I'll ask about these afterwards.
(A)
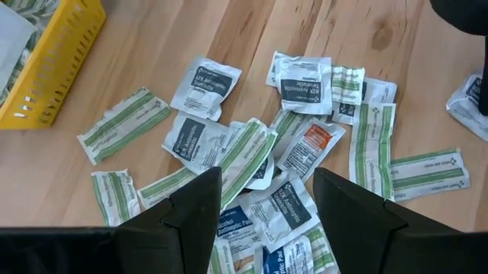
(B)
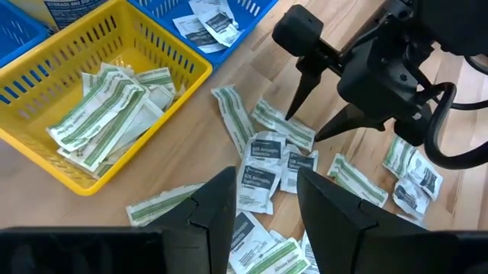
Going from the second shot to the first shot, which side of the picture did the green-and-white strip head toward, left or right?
Left.
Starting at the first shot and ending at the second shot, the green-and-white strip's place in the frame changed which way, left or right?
Right.
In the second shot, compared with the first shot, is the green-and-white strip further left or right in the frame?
Right.
